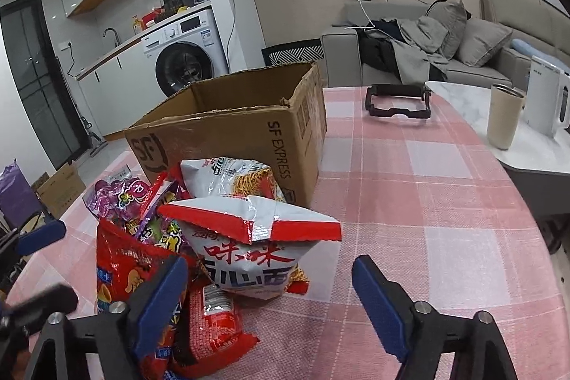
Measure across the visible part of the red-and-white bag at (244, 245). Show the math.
True span ~ 5.8 cm
Edges: (233, 292), (257, 196)
Apparent span = sqrt((257 - 233)**2 + (292 - 196)**2) = 99 px
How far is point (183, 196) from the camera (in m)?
0.19
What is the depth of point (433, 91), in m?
0.70
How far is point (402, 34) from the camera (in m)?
1.18
